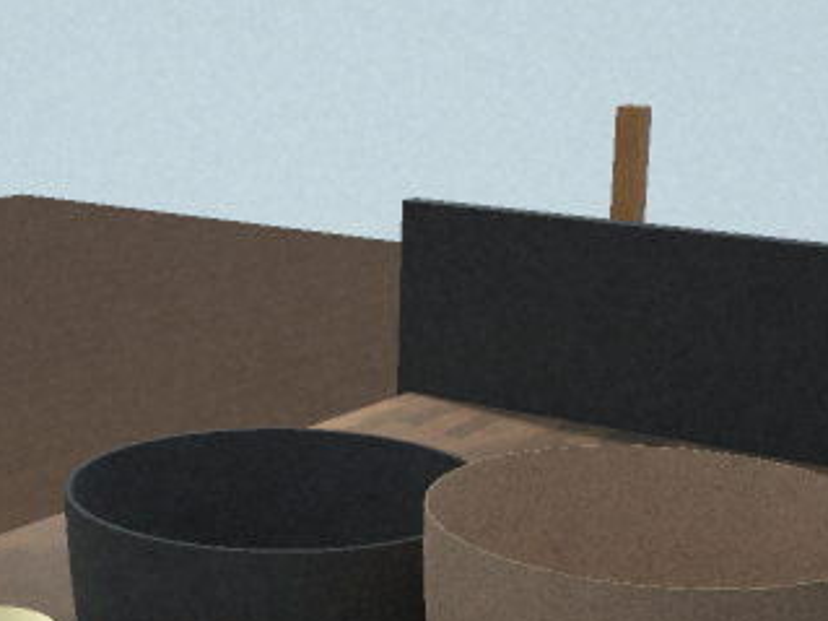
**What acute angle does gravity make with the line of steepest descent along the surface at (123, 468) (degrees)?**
2

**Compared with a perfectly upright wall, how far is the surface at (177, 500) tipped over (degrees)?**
4

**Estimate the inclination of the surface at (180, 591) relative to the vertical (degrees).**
3

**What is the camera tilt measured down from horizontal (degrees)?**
11

